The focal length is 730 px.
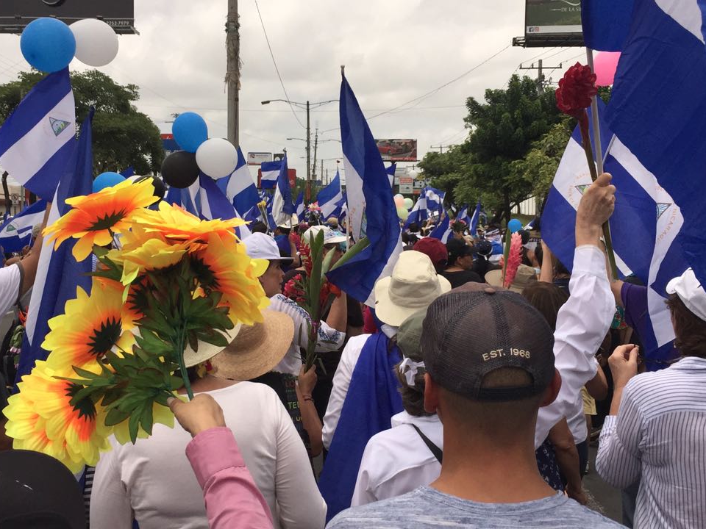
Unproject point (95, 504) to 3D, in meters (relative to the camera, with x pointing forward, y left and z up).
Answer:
(2.11, 0.76, -0.71)

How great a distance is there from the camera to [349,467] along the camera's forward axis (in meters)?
2.98

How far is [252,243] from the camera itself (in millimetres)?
3954

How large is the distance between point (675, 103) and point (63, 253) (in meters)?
2.45

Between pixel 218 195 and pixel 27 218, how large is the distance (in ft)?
6.36

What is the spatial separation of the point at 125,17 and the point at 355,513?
27.9 meters

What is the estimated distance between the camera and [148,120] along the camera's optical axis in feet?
141

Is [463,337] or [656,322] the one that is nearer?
[463,337]

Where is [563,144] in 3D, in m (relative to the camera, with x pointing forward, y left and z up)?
(25.99, -7.33, 4.19)

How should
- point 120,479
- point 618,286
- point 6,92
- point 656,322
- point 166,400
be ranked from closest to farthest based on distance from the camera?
1. point 166,400
2. point 120,479
3. point 618,286
4. point 656,322
5. point 6,92

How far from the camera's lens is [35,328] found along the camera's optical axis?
10.3 feet

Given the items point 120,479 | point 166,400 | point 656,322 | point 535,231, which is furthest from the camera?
point 535,231

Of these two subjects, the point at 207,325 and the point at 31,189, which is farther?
the point at 31,189

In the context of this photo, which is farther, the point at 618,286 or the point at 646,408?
the point at 618,286

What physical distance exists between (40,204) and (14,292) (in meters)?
3.93

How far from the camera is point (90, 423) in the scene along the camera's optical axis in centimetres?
158

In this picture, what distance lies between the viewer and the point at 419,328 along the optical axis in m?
2.39

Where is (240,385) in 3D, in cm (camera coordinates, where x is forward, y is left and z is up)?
(224, 35, -37)

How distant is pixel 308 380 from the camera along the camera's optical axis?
3.40 meters

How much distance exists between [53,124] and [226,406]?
320 centimetres

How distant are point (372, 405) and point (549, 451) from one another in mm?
697

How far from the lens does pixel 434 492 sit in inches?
49.1

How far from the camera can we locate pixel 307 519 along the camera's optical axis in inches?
89.0
